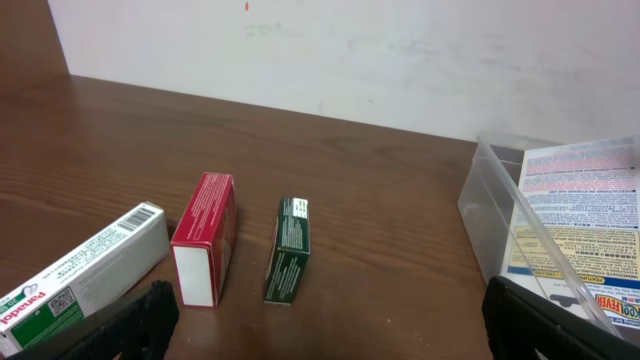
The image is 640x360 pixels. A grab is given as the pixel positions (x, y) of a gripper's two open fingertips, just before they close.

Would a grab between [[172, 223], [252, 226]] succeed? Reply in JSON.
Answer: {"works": true}

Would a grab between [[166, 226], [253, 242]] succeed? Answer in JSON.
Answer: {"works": true}

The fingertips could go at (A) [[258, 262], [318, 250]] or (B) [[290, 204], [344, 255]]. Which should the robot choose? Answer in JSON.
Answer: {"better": "A", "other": "slips"}

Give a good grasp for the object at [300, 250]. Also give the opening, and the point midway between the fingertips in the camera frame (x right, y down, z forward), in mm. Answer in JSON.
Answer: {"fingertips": [[262, 245], [319, 250]], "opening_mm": 48, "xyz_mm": [-27, 57, 275]}

